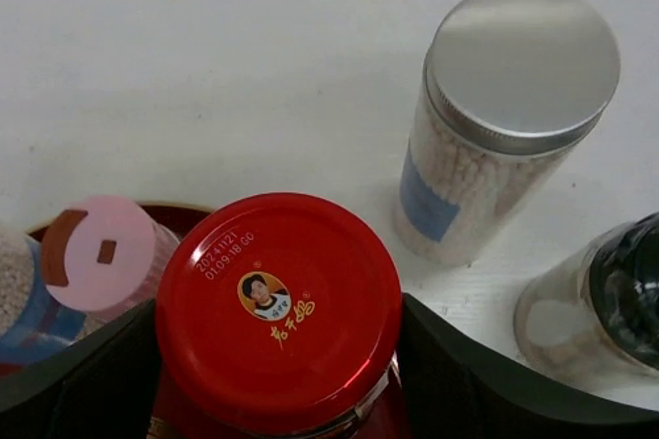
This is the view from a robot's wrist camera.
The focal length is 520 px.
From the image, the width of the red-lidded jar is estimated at 2.5 in.
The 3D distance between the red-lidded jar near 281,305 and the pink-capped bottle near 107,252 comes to 3.6 in.
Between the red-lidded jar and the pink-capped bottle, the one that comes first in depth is the red-lidded jar.
